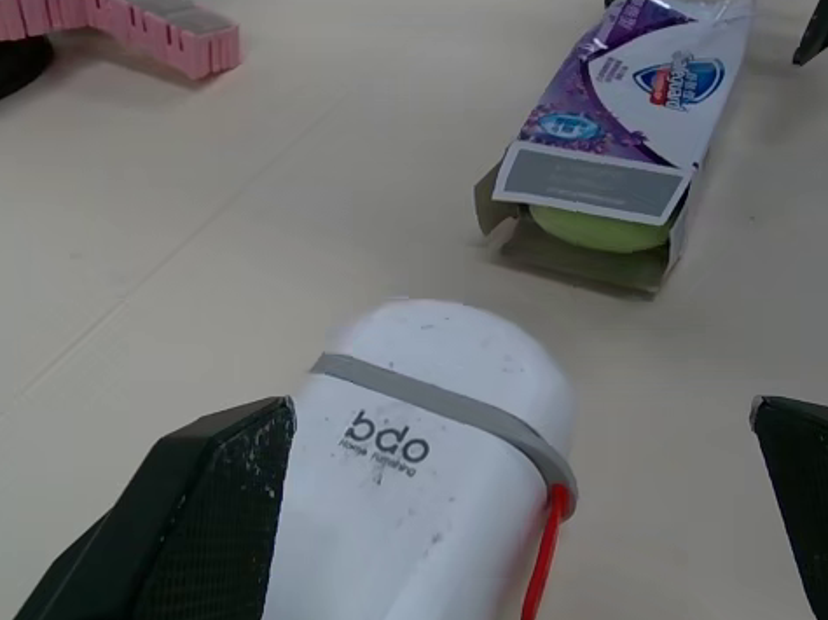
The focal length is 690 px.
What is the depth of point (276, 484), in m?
0.098
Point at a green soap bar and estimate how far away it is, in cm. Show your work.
Position in the image: (600, 226)
Edges: (538, 224), (664, 241)
Span in the image = sqrt((664 - 538)^2 + (241 - 224)^2) = 127 px
Physical span ≈ 4.2 cm
Distance = focal length * physical span / span in the image = 690 * 4.2 / 127 = 22.8 cm
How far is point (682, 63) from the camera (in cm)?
24.2
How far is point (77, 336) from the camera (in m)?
0.236
